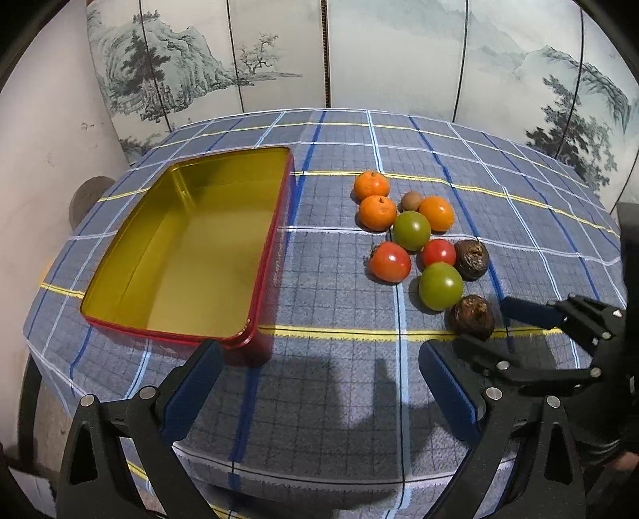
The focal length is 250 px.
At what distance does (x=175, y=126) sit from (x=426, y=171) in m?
1.393

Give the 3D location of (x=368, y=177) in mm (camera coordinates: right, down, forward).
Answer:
(53, -101, 248)

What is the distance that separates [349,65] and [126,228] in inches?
34.16

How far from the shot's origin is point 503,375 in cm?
9.3

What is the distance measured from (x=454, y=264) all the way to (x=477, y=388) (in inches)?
6.17

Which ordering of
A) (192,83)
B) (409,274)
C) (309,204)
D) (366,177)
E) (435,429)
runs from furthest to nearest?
(192,83), (309,204), (366,177), (409,274), (435,429)

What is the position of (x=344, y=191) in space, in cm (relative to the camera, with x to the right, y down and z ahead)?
(3.0, -9.5, 28.3)

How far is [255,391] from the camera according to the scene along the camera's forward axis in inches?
5.92

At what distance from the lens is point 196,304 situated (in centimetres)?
19.4

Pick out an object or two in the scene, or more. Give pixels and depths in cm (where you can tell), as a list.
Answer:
- painted folding screen (359, 52)
- green fruit (411, 230): 20.1 cm
- table (339, 399): 14.6 cm
- small brown kiwi (411, 200): 24.1 cm
- empty red tin (191, 247): 23.7 cm

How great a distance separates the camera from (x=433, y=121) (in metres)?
0.476

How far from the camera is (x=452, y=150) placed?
371 mm

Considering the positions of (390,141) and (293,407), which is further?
(390,141)

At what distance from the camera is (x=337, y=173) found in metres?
0.310

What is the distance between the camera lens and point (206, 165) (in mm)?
274

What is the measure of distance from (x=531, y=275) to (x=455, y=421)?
0.761 ft

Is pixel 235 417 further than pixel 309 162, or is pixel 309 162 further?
pixel 309 162

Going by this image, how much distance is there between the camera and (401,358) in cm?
16.1
